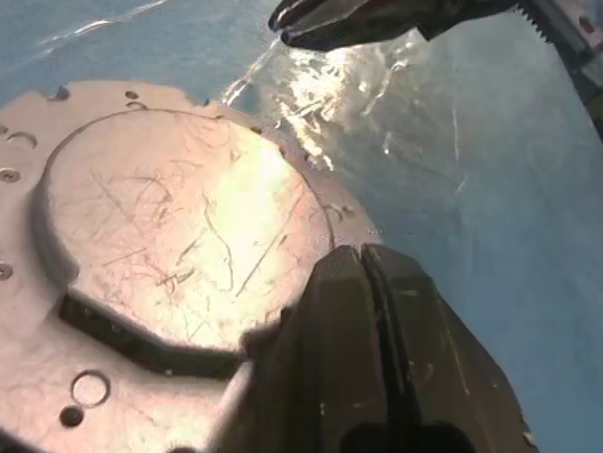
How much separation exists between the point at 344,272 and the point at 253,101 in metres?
0.152

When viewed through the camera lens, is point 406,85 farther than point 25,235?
Yes

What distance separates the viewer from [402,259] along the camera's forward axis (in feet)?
0.298

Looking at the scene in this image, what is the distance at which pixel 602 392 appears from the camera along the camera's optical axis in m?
0.193

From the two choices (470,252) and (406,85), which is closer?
(470,252)

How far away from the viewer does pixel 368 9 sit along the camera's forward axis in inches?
6.74

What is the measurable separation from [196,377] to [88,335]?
0.68 inches

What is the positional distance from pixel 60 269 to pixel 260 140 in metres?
0.057

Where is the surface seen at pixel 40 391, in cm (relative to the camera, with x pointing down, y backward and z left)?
(2.2, -7.1, 3.5)

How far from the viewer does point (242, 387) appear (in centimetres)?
8.1

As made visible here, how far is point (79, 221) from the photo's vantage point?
8.7 cm

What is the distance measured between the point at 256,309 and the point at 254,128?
0.056 meters

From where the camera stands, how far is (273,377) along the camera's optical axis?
70 millimetres

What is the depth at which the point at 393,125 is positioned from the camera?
0.264 m

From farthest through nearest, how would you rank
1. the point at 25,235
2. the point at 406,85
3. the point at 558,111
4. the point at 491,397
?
the point at 558,111
the point at 406,85
the point at 25,235
the point at 491,397

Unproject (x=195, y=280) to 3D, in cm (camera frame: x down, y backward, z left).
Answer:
(0.9, -8.8, 1.8)

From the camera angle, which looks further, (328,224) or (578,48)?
(578,48)

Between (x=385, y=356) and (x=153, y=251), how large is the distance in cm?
4.3

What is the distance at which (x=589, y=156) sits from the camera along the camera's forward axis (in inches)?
14.12

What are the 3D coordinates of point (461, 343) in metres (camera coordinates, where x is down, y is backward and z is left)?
(0.016, -0.070, -0.021)

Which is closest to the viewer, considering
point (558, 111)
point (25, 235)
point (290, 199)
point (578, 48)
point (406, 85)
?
point (25, 235)

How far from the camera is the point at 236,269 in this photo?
9.3 cm
